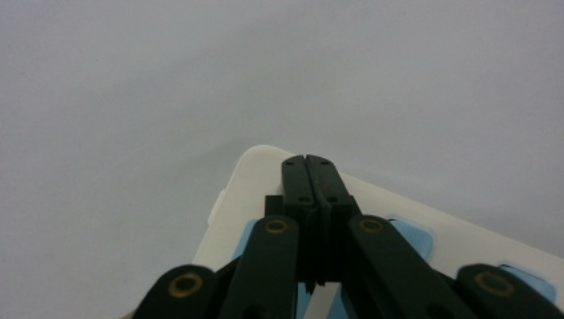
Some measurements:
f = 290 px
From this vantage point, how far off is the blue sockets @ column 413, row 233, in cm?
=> About 10.9 cm
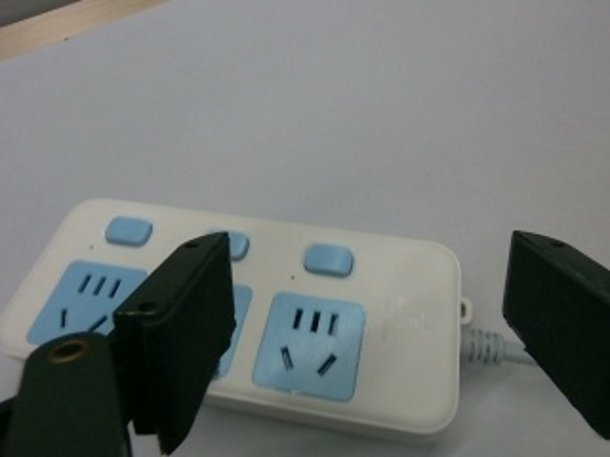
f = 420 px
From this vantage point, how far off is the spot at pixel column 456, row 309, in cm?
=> About 14.7 cm
